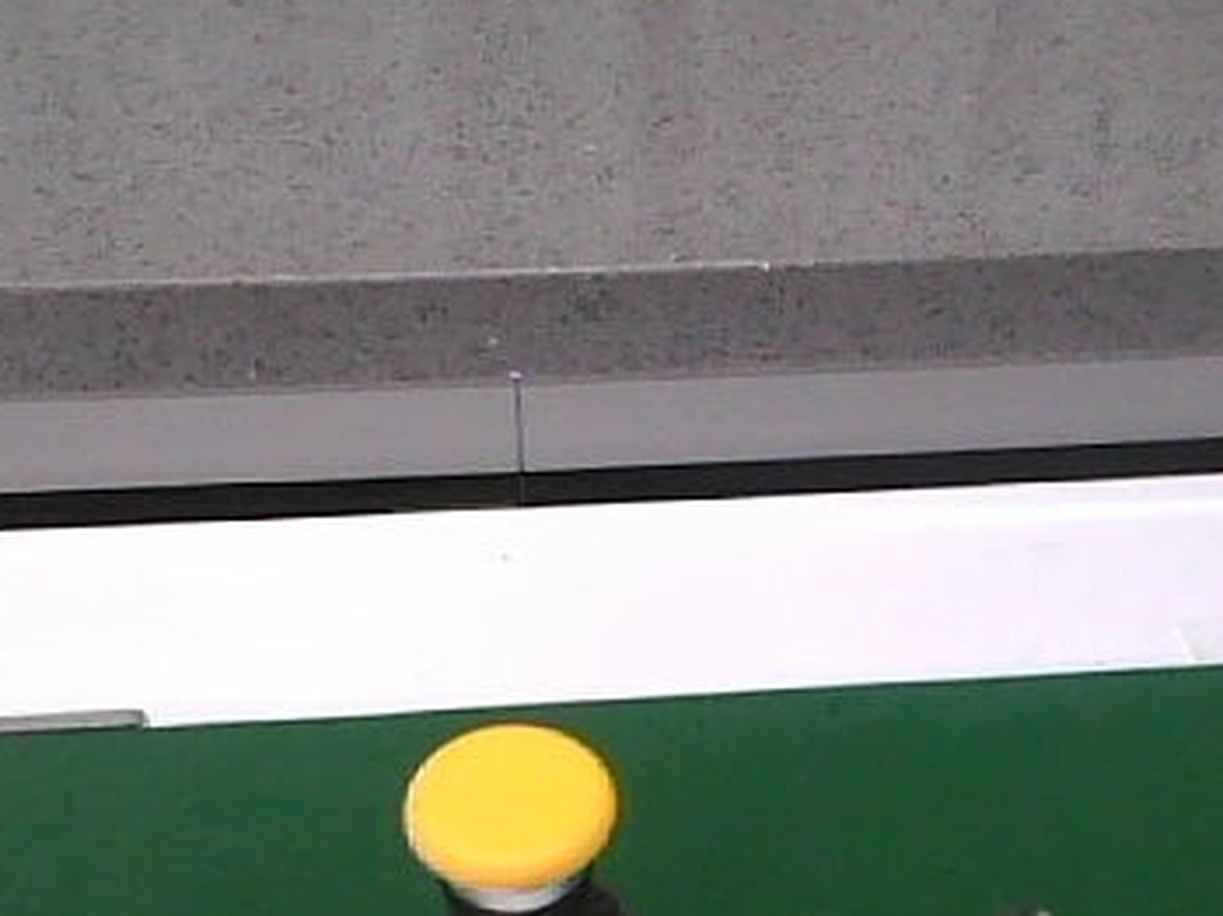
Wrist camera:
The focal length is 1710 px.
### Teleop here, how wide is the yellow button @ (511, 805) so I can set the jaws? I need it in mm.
Probably around 38 mm.

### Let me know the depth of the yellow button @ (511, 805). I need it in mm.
312 mm.

